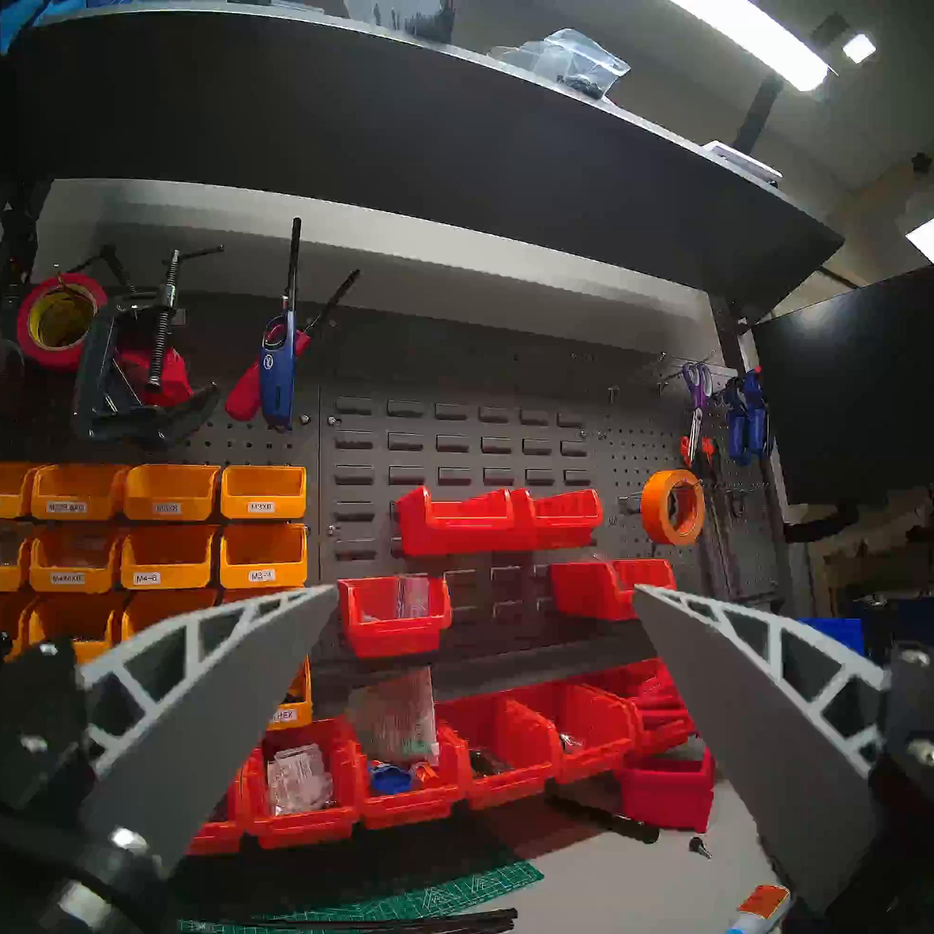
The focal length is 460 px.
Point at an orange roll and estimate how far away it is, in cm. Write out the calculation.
Position in the image: (658, 517)
Endpoints: (672, 470), (672, 544)
Span in pixels = 544 - 470 = 74 px
Actual span: about 11.3 cm
Depth = focal length * actual span / span in pixels = 460 * 11.3 / 74 = 70.2 cm
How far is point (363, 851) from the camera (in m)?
0.470
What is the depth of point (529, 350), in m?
0.791
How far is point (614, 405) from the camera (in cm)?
84.1
